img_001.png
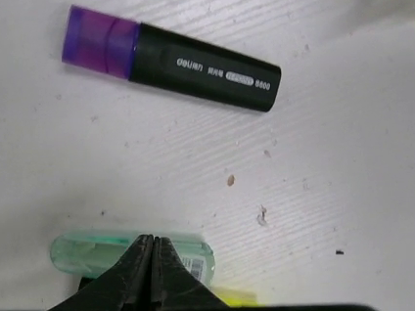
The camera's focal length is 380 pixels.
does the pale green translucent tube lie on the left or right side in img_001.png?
Left.
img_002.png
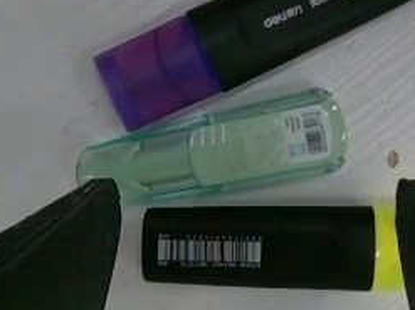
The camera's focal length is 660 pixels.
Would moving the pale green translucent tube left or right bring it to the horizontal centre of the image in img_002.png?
Left.
